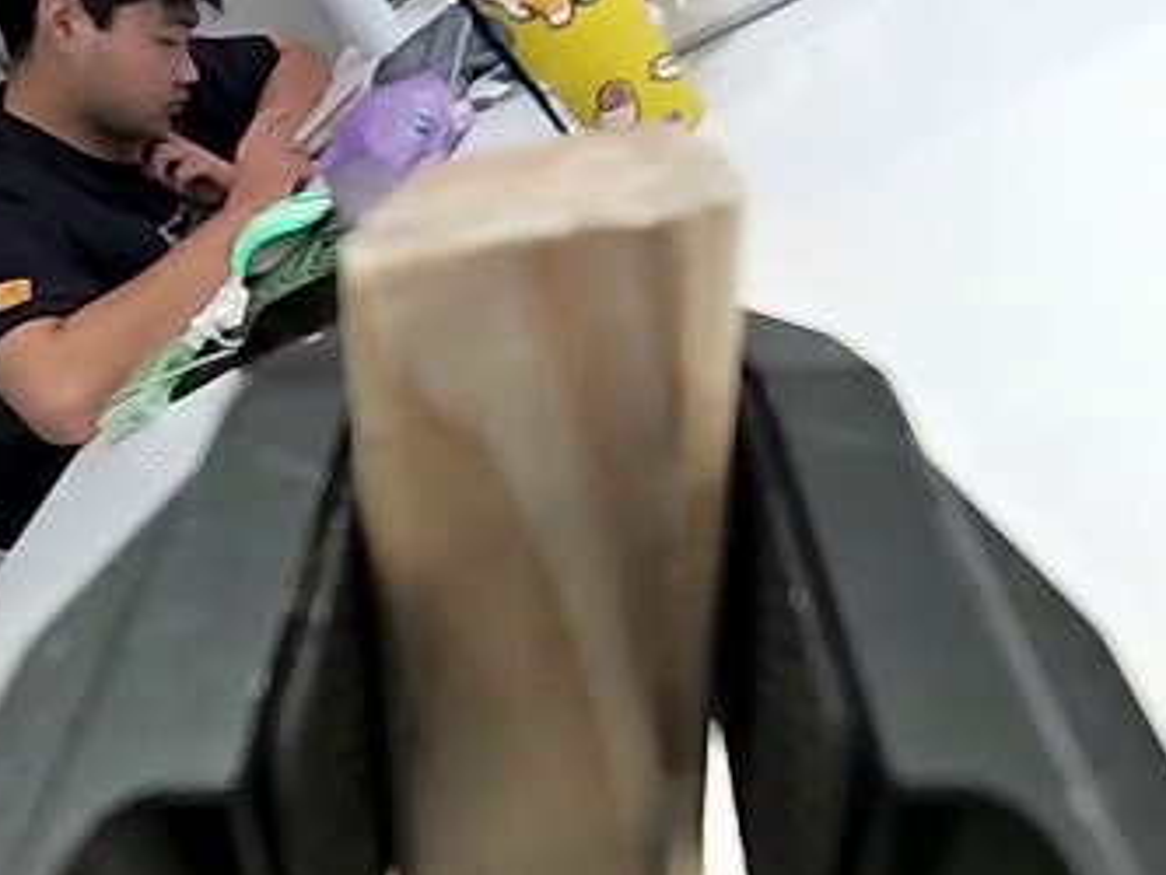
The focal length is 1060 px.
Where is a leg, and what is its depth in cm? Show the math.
Location: (540, 565)
Opposite edges: (379, 607), (716, 607)
Size in pixels = 716 - 379 = 337 px
Real size ≈ 2.2 cm
Distance from the camera = focal length · real size / size in pixels = 1060 · 2.2 / 337 = 6.9 cm
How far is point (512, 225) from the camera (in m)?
0.06
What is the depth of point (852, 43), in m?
0.58
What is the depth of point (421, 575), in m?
0.07
